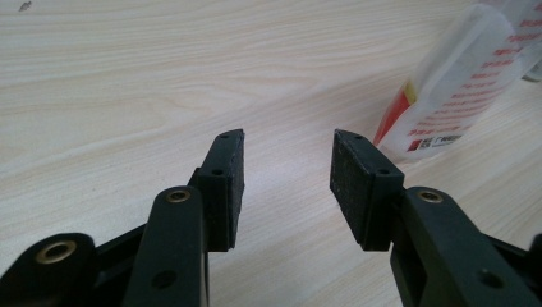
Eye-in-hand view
further back: the point at (459, 108) or the point at (403, 248)	point at (459, 108)
camera range to the point at (425, 251) (centimetres)	6.0
straight-line distance the point at (102, 219) to the point at (459, 108) (centimetres)	18.8
depth difference (the point at (400, 56) farther than the point at (426, 220)) (centimetres)	21.7
viewer distance to the point at (102, 219) (centimetres)	13.4
